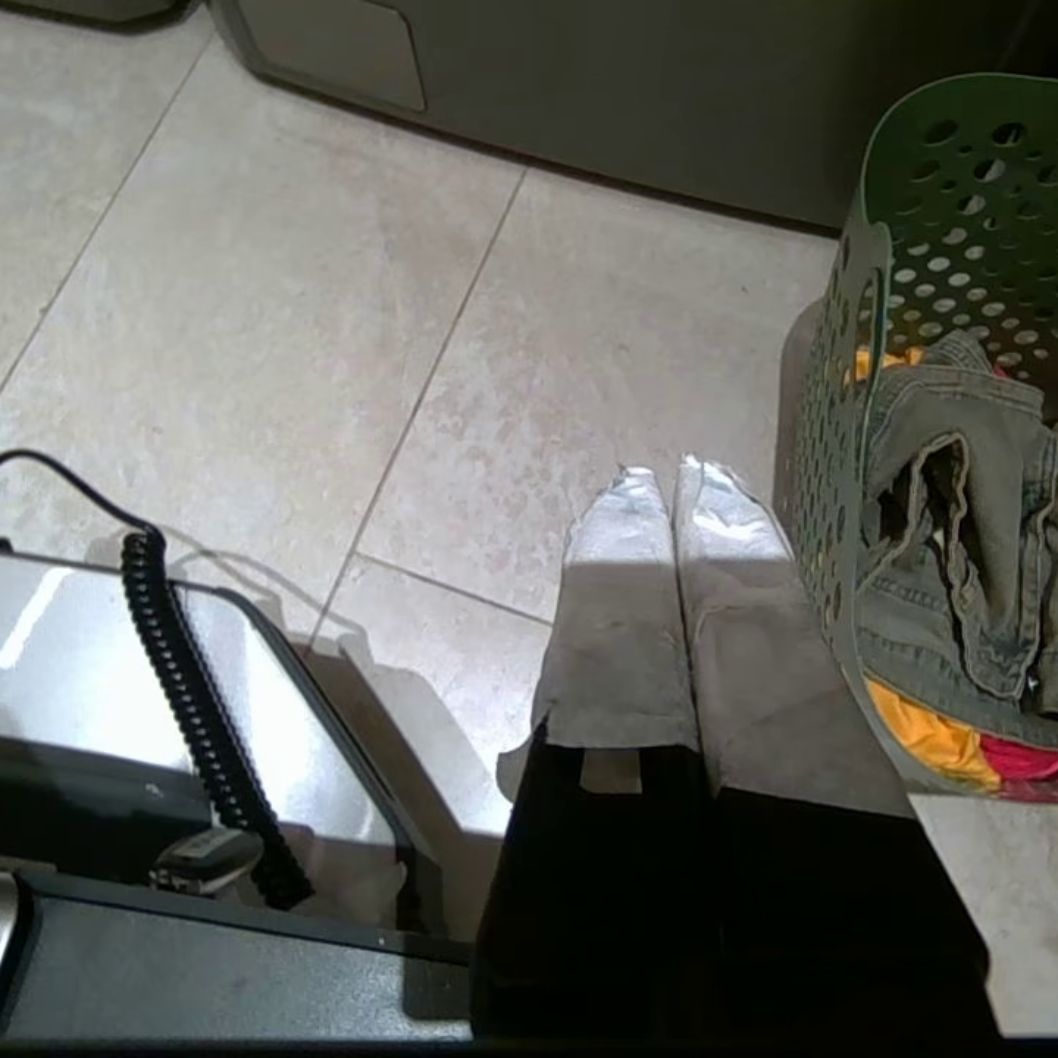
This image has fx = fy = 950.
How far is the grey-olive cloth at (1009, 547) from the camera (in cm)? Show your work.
Physical span ≈ 25.0 cm
Opposite edges: (1000, 737), (1018, 382)
Span in the image = √((1018 − 1000)² + (737 − 382)²) = 355 px
Distance from the camera = focal length × physical span / span in the image = 950 × 25.0 / 355 = 66.9 cm
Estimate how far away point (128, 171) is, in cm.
87.5
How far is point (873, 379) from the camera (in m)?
0.438
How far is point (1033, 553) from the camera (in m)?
0.638
